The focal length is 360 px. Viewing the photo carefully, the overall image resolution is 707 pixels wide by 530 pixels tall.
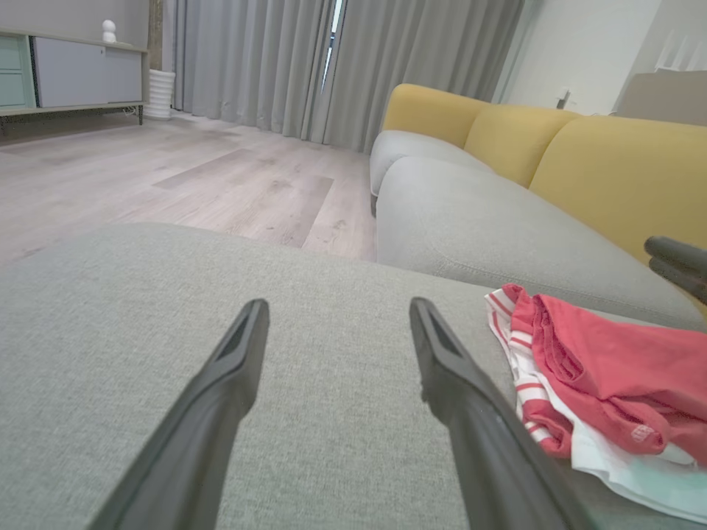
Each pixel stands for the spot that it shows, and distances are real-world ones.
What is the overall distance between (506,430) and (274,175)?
216.0 cm

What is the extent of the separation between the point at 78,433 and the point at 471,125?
282.1 centimetres

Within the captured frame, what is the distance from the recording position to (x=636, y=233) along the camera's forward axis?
931 mm

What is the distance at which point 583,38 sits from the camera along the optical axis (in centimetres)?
203.1

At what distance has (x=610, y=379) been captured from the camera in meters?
0.23

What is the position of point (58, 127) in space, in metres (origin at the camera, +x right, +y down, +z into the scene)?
(-1.755, -0.822, 2.039)

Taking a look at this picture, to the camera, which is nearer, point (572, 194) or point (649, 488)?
point (649, 488)

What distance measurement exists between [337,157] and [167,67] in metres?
1.71

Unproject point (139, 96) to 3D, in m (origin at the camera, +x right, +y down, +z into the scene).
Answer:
(-1.480, -1.168, 2.432)

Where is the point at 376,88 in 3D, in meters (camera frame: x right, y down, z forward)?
(0.209, -1.624, 3.382)

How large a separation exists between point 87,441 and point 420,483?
16.5cm

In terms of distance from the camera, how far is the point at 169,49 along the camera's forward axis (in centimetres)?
311.3

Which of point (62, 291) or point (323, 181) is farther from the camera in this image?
point (323, 181)

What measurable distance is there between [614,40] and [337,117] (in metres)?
2.27

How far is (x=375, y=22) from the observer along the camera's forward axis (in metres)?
3.17

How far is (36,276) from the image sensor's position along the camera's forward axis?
0.27 m

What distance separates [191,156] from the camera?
6.824 feet

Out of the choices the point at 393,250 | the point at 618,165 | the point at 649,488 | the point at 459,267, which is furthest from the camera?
the point at 618,165

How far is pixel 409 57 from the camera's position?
3269 millimetres

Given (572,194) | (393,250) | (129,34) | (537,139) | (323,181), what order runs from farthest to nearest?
(129,34) > (323,181) > (537,139) > (572,194) > (393,250)

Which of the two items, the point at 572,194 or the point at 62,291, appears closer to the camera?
the point at 62,291

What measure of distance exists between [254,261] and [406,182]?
2.852ft

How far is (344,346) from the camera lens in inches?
10.23
